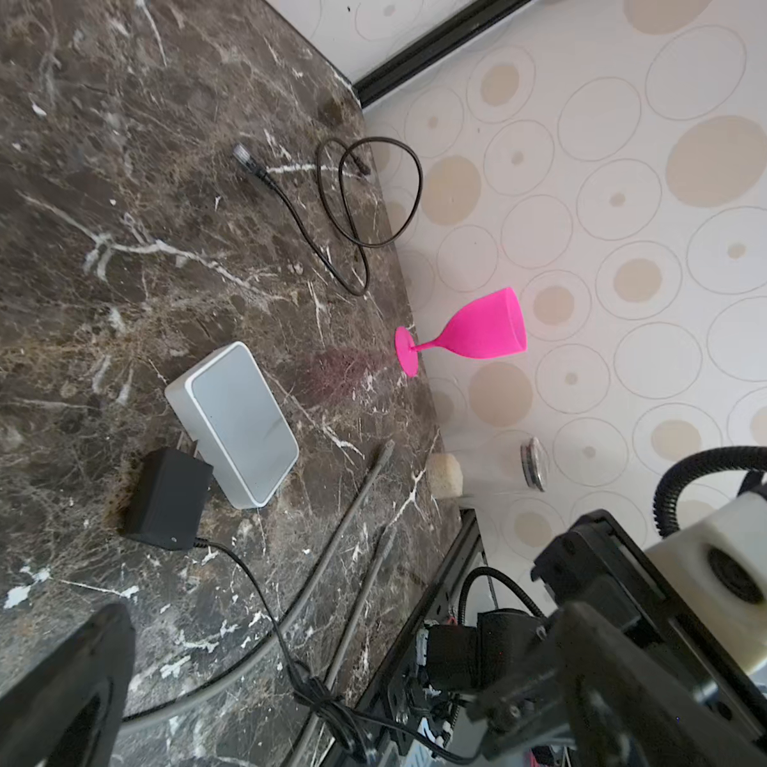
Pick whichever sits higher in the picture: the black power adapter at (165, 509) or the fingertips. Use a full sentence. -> In the picture, the black power adapter at (165, 509) appears higher than the fingertips.
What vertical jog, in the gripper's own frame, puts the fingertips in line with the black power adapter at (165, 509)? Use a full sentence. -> In the gripper's frame, the vertical correction needed to align with the black power adapter at (165, 509) is 82 mm down.
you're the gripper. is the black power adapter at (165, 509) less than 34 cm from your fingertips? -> Yes.
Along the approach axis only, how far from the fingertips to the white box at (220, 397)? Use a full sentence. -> The white box at (220, 397) lies ahead of the gripper tips, along the gripper axis, by 203 mm.
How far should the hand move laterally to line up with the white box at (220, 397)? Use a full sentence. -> With respect to the gripper tips, the lateral displacement of the white box at (220, 397) is 83 mm left.
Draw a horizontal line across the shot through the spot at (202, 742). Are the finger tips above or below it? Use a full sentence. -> In the shot, the finger tips are above the spot at (202, 742).
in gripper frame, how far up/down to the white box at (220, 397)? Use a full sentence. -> The up/down move of the end effector in its own frame that lines it up with the white box at (220, 397) is 54 mm down.
